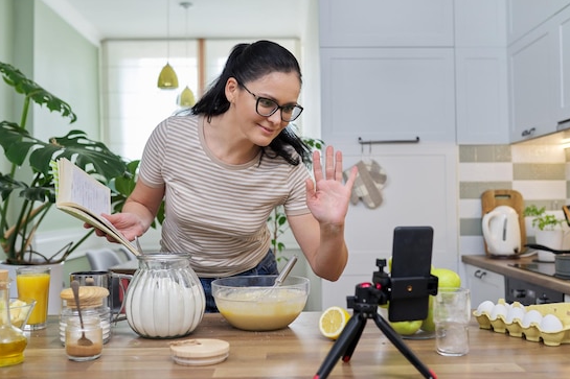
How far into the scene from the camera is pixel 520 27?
3.33 metres

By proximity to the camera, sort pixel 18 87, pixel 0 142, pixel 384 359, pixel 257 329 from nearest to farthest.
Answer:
pixel 384 359
pixel 257 329
pixel 0 142
pixel 18 87

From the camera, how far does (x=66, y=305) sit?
3.92 feet

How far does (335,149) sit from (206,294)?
1.93 m

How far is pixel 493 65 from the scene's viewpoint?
351 cm

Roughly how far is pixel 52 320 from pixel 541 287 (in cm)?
197

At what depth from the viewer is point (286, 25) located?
239 inches

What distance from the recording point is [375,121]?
11.4 ft

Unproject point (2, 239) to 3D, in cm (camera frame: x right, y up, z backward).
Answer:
(-143, -25, -304)

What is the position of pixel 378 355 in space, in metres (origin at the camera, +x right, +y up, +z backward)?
(0.18, -0.32, -1.14)

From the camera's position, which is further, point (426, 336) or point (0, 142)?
point (0, 142)

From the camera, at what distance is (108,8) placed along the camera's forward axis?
18.1ft

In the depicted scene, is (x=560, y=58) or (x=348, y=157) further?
(x=348, y=157)

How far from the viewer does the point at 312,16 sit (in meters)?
4.38

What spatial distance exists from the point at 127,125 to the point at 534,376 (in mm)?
5873

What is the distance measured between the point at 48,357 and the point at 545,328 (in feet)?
3.23

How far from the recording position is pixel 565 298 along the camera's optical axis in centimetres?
235

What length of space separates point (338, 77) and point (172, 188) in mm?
1918

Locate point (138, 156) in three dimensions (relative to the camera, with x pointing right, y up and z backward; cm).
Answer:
(-157, 36, -642)

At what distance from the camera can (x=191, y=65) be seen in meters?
6.41

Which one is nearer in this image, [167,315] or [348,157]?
[167,315]

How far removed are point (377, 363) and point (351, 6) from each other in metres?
2.76

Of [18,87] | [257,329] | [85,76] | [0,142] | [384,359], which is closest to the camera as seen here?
[384,359]
